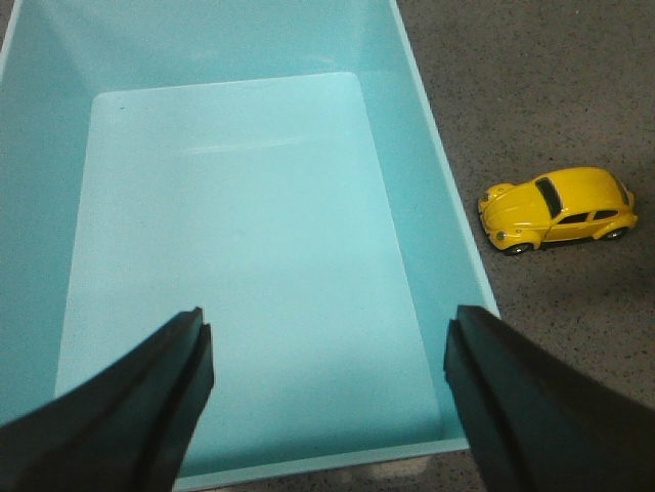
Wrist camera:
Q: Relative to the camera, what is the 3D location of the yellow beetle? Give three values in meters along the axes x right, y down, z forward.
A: (0.155, -0.013, 0.317)
